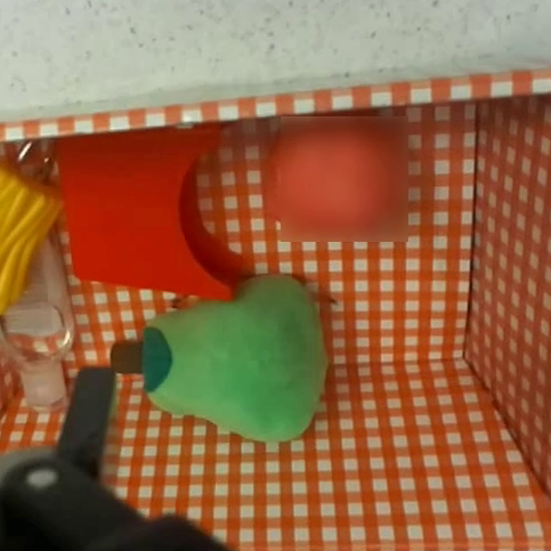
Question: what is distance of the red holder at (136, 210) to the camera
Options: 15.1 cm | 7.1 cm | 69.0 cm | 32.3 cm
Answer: 32.3 cm

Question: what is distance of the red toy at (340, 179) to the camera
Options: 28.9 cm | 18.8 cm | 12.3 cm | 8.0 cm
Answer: 28.9 cm

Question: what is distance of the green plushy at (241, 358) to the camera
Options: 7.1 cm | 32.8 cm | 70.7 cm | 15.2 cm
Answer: 32.8 cm

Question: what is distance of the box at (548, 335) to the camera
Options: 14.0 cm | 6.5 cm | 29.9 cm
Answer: 29.9 cm

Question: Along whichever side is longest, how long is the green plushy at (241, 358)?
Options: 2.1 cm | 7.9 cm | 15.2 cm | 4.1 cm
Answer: 7.9 cm

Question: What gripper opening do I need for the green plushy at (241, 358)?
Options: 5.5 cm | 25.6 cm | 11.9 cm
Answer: 5.5 cm

